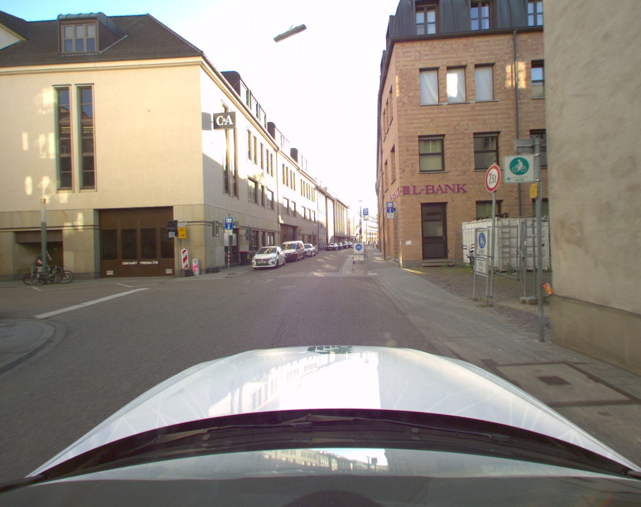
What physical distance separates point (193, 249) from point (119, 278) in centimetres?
497

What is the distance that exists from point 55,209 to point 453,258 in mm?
23267

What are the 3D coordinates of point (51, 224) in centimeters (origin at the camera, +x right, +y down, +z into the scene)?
(-1584, -174, 1659)

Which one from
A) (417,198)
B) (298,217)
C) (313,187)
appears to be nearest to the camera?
(417,198)

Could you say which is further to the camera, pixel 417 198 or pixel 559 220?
pixel 417 198

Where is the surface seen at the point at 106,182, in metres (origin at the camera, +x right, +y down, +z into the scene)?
(-12.52, -4.10, 16.27)

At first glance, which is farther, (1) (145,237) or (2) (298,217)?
(2) (298,217)

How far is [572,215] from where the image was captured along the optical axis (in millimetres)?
3477

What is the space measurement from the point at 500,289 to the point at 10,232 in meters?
25.4

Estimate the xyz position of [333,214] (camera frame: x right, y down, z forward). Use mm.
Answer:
(3351, -9335, 66293)

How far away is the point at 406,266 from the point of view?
15318 millimetres

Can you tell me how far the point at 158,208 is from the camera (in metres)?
15.7

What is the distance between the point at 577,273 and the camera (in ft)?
11.4

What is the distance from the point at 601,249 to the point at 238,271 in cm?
1632

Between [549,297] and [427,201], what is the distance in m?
12.0

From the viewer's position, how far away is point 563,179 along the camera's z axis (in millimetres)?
3598

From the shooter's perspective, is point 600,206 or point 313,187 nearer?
point 600,206

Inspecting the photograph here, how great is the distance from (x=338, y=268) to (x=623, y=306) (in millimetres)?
13346

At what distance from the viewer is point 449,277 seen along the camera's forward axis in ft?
34.6

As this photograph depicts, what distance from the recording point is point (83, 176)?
54.7 ft

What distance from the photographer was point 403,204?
15.2 meters

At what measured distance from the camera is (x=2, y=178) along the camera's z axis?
1668 centimetres

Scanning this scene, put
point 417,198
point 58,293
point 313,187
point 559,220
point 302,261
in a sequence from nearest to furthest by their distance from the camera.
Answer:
point 559,220, point 58,293, point 417,198, point 302,261, point 313,187
